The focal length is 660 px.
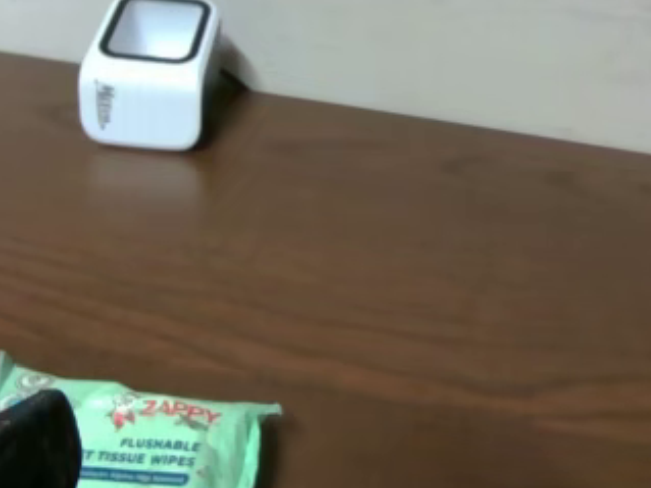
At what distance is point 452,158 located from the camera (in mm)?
535

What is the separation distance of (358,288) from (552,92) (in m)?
0.300

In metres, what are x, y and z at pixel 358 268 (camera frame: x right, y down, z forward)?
(0.021, 0.014, 0.405)

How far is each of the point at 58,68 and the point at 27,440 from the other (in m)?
0.605

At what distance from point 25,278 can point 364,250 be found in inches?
7.53

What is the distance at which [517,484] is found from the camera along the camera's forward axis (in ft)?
0.919

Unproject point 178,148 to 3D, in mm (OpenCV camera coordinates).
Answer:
(-108, -72, 508)

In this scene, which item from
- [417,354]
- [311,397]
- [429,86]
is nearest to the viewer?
[311,397]

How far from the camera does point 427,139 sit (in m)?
0.561

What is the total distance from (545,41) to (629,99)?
0.093 metres

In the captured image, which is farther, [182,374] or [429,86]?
[429,86]

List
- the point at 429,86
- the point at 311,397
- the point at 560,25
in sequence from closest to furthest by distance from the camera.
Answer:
1. the point at 311,397
2. the point at 560,25
3. the point at 429,86

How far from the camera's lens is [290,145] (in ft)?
1.751

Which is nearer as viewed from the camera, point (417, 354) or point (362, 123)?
point (417, 354)

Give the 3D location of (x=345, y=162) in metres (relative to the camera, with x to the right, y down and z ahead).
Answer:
(0.017, -0.064, 0.516)

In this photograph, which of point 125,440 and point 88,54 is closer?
point 125,440

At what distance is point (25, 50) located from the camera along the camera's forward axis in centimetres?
64.9

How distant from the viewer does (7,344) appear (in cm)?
33.9

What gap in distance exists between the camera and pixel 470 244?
0.434 meters

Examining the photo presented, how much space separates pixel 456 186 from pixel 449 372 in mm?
198

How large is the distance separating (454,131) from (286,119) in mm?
147

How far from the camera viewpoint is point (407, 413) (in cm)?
31.1

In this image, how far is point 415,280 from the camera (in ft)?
1.307
